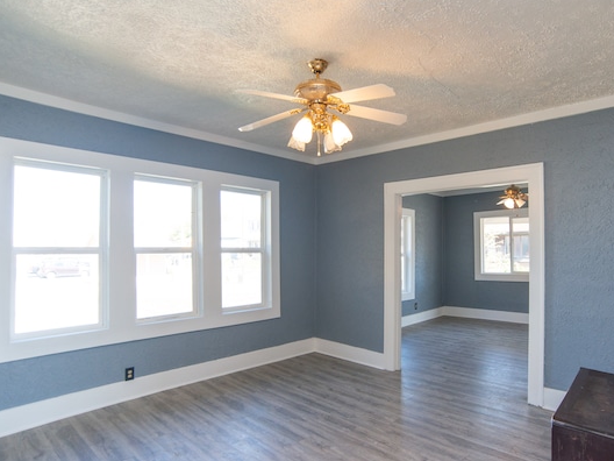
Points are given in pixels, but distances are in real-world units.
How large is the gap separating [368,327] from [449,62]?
3185 millimetres

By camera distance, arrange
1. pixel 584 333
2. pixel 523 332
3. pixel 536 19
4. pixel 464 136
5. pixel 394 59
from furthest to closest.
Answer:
pixel 523 332, pixel 464 136, pixel 584 333, pixel 394 59, pixel 536 19

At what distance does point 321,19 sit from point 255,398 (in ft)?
10.5

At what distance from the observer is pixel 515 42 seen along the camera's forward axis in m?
2.24

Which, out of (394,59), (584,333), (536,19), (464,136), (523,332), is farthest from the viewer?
(523,332)

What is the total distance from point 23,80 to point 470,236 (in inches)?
292

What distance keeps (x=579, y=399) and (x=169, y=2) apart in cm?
288

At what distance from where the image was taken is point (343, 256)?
16.5 ft

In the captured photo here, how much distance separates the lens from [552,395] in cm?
326

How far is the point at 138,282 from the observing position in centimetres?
384

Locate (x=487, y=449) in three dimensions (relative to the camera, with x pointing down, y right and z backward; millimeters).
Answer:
(1538, 1270, -2652)

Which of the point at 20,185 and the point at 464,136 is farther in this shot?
the point at 464,136

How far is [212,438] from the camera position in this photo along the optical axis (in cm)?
295

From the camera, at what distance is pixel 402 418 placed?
319cm

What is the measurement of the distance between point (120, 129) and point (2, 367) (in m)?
2.14

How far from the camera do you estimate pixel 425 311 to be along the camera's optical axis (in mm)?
7559

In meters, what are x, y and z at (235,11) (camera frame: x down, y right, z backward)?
(-1.12, -0.36, -2.03)

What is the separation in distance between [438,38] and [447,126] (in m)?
1.77

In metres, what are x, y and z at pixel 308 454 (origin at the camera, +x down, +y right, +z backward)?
(1.55, 0.02, -2.69)

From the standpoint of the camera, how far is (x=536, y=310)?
3374mm

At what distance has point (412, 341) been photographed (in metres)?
5.86

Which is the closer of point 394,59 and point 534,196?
point 394,59

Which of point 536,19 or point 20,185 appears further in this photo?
point 20,185
